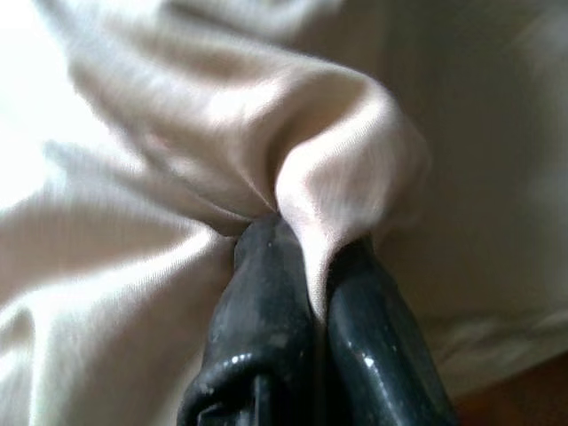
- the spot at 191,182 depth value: 82 millimetres
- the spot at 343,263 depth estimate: 61 millimetres
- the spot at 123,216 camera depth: 81 millimetres
